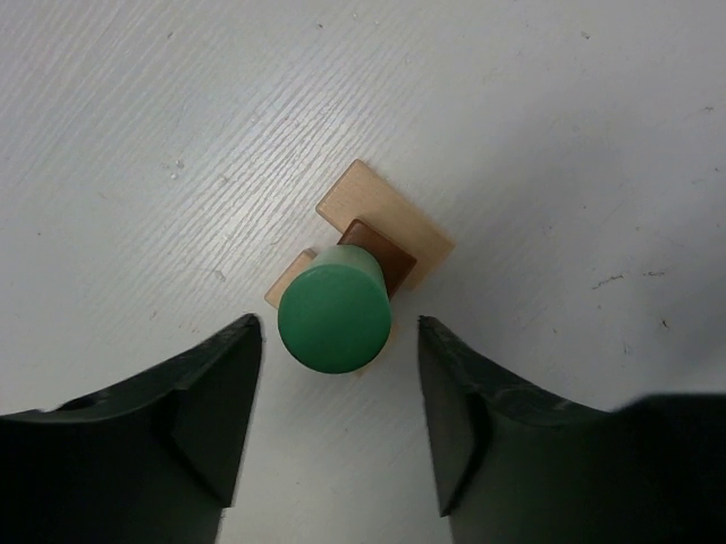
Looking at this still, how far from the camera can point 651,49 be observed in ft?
0.64

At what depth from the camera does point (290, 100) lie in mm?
204

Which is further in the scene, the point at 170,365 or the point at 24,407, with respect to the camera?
the point at 24,407

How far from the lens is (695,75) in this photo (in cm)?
19.8

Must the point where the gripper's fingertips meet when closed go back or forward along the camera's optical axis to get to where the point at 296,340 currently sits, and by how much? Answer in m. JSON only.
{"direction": "back", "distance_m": 0.032}

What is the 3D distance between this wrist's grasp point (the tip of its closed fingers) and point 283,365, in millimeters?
87

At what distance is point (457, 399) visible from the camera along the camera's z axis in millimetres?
92

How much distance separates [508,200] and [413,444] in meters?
0.13

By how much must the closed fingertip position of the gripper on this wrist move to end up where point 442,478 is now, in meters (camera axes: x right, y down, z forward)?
(0.027, 0.033, -0.041)

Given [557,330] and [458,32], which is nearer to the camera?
[458,32]

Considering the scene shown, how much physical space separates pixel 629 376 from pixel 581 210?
0.09 m

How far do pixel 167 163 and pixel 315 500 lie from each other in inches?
7.42

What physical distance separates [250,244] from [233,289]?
0.95 inches

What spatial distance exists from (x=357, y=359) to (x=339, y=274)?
0.075 feet

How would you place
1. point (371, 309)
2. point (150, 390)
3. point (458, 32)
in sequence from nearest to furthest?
point (150, 390), point (371, 309), point (458, 32)

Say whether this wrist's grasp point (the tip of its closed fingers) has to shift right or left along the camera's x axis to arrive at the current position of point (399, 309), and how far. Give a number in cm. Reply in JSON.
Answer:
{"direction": "right", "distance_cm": 2.8}

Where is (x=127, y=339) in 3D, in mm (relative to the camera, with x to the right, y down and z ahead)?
(-115, 32, 225)

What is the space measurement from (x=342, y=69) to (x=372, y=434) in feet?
0.59

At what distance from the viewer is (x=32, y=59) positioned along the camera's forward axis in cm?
20.4

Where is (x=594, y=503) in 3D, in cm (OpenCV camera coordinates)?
(2.6, 2.4, 4.7)

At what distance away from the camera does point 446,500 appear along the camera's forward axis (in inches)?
4.05

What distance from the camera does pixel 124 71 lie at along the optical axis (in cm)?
20.4

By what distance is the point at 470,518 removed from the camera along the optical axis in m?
0.08

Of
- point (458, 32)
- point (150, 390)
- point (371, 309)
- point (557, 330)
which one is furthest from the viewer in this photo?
point (557, 330)

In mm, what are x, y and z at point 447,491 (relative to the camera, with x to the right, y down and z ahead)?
(22, 50, 103)

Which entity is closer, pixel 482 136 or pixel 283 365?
pixel 482 136

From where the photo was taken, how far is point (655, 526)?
1.49 inches
